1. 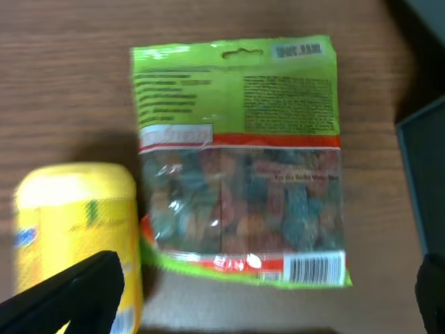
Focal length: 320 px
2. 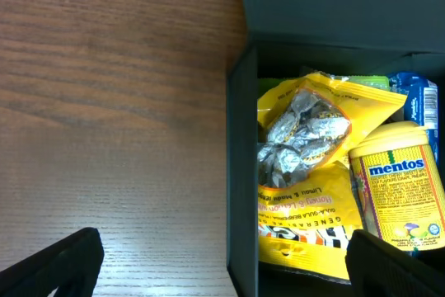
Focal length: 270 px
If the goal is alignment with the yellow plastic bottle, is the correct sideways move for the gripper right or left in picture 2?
right

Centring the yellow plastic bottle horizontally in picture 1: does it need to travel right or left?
right

